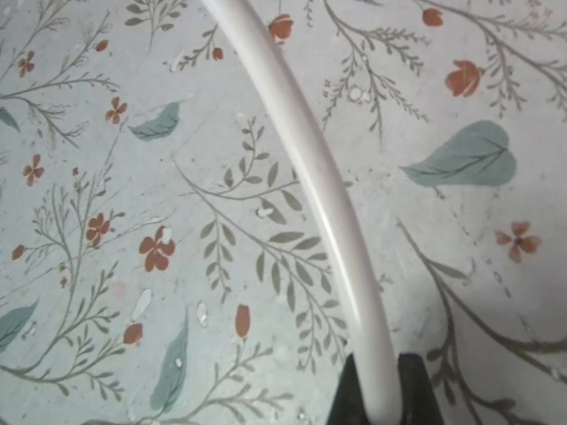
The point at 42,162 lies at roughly 22.3 cm from the camera.
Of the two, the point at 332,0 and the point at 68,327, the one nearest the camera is the point at 332,0.
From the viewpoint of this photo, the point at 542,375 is 9.2 cm away.
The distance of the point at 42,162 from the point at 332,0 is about 16.2 cm.
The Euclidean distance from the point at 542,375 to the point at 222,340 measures 10.3 cm.
